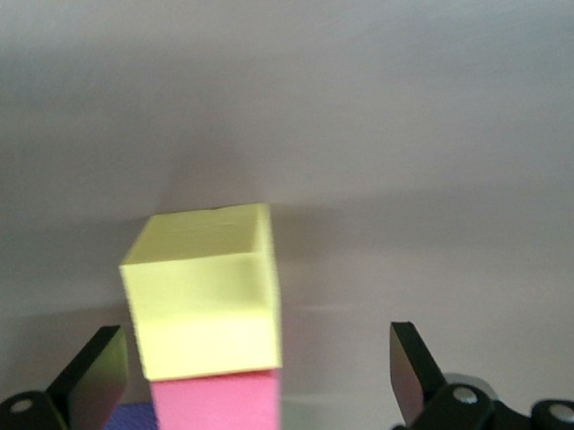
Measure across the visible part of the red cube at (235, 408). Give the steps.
Physical size ≈ 5.9 cm
Edge pixels: (156, 410), (279, 407)
Apparent size = sqrt((279 - 156)^2 + (410 - 407)^2) = 123 px
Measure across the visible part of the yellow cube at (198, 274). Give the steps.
Physical size ≈ 8.1 cm
Edge pixels: (192, 212), (210, 373)
Apparent size = sqrt((210 - 192)^2 + (373 - 212)^2) = 162 px
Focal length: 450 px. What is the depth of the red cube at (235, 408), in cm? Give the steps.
Distance = focal length * physical size / apparent size = 450 * 5.9 / 123 = 21.6 cm
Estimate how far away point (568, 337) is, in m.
0.284
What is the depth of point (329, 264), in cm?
26.3
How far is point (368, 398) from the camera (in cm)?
29.2
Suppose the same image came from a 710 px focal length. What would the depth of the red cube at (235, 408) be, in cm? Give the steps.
Distance = focal length * physical size / apparent size = 710 * 5.9 / 123 = 34.1 cm
